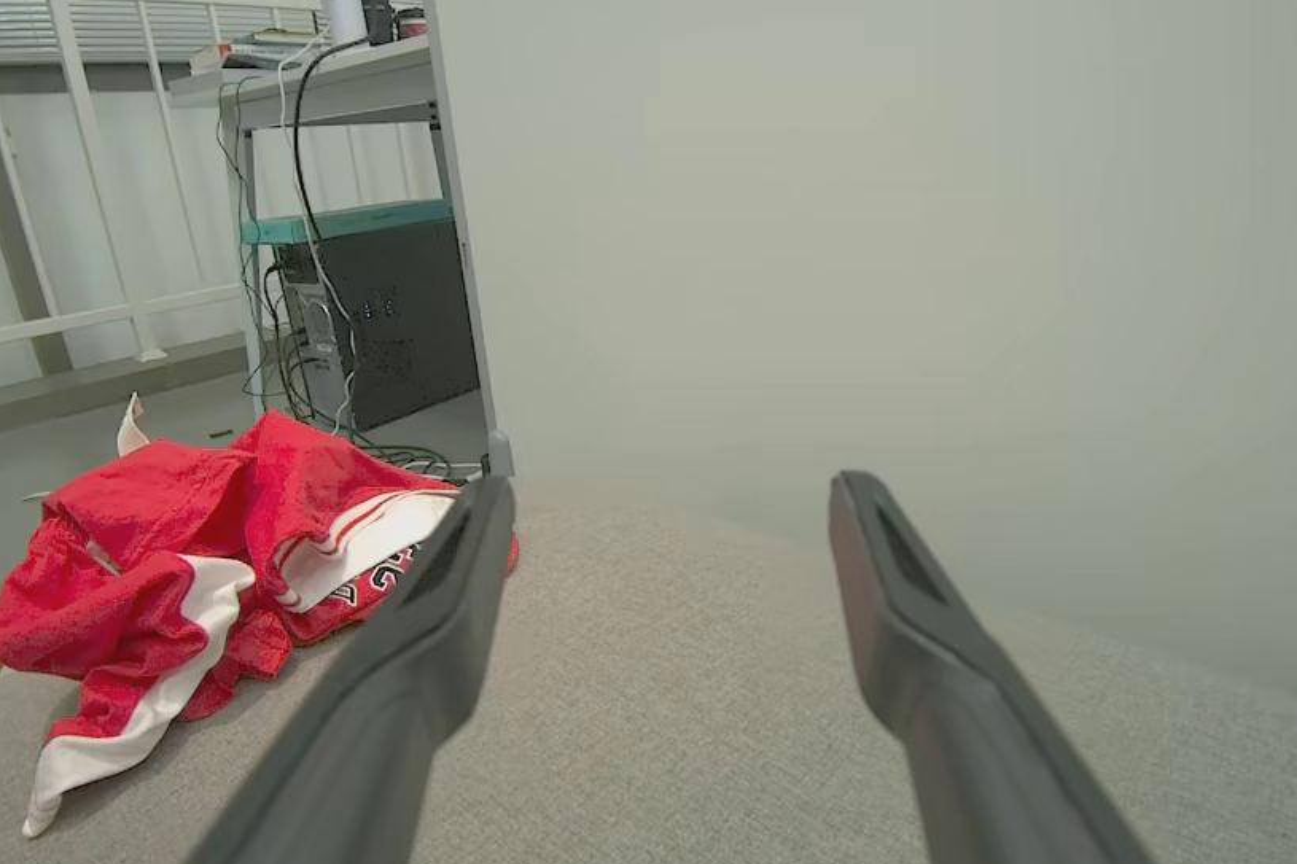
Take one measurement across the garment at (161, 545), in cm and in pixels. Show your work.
Actual size ≈ 12.9 cm
Edge pixels: (107, 464), (248, 676)
Size in pixels = √((248 - 107)² + (676 - 464)²) = 255 px
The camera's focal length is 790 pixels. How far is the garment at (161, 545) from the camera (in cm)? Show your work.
Distance from the camera = focal length × actual size / size in pixels = 790 × 12.9 / 255 = 40.0 cm
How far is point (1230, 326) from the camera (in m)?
0.518
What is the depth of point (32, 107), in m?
1.876
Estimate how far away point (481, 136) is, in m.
0.950
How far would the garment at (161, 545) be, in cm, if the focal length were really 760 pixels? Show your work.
Distance from the camera = focal length × actual size / size in pixels = 760 × 12.9 / 255 = 38.4 cm
